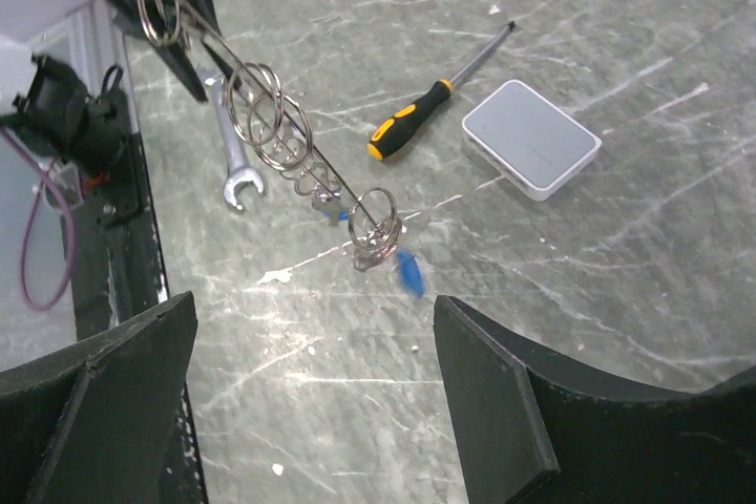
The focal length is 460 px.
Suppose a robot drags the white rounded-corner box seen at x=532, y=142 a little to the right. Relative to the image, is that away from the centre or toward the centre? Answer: away from the centre
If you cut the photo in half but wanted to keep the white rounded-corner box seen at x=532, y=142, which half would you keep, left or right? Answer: right
